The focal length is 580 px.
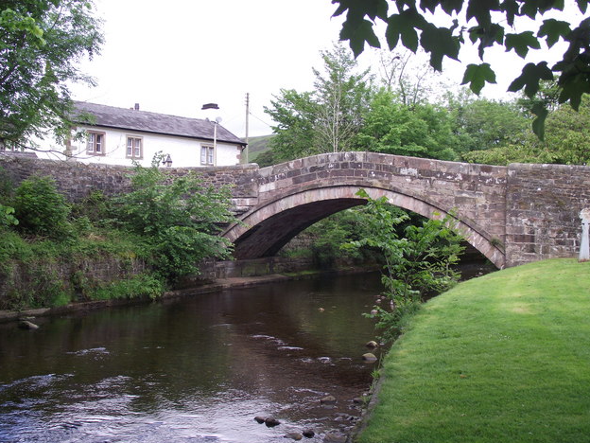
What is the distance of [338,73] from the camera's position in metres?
26.1

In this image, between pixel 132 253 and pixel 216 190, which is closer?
pixel 132 253

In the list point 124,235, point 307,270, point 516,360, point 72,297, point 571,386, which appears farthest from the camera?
point 307,270

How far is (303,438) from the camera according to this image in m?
4.52

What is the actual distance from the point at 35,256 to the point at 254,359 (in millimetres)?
5142

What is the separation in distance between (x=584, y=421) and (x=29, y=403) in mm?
4723

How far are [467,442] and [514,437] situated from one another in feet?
0.87

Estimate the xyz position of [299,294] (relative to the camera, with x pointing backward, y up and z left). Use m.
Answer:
(-13.96, -1.78, -0.10)

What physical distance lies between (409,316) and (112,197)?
9.79 meters

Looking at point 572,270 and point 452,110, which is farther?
point 452,110

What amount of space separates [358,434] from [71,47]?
8.90 m

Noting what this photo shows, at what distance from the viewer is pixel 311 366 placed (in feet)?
23.0

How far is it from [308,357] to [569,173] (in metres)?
6.68

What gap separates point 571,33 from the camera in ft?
9.61

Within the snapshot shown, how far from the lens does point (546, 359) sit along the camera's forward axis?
4.66 meters

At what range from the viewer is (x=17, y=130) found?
9.53 metres

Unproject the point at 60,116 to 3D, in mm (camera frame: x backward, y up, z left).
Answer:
(-10245, 1863, 4188)

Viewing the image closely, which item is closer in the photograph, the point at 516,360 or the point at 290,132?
the point at 516,360

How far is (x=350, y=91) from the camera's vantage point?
26.1 meters

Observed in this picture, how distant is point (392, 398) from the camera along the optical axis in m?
4.18

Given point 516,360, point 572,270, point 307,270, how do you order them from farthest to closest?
point 307,270
point 572,270
point 516,360

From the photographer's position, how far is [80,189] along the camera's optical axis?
14.2 metres

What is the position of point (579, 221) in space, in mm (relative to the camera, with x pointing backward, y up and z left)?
(-10939, -9, -5396)
